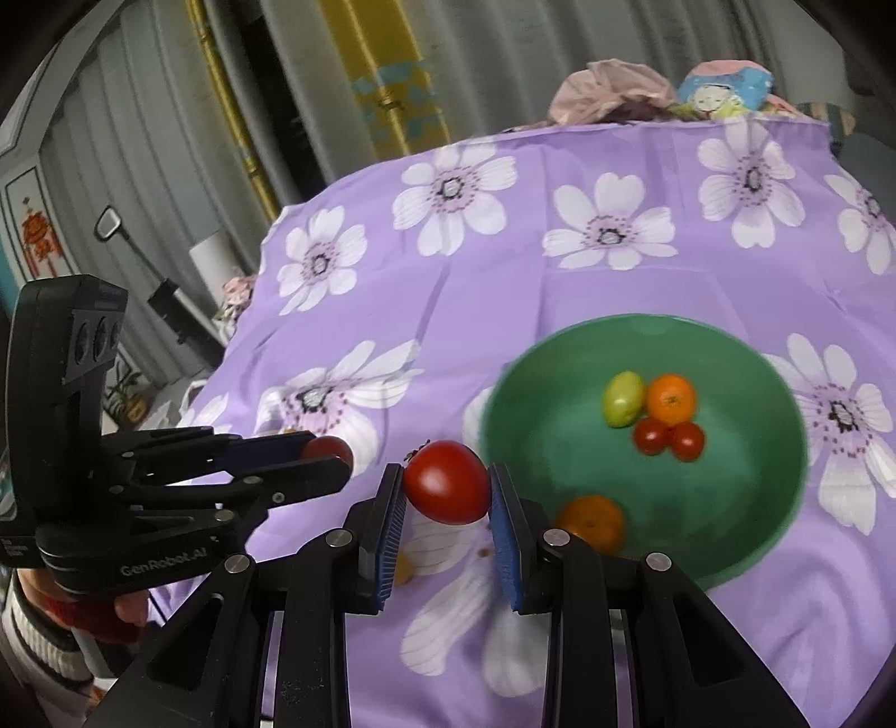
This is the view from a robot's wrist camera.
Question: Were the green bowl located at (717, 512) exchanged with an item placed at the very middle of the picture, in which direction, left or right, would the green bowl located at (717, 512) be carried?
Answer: Left

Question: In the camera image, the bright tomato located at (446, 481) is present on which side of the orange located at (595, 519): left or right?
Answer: Left

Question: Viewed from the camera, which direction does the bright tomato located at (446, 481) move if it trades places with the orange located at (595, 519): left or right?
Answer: Right

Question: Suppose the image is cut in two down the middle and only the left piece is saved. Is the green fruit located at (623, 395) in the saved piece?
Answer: No

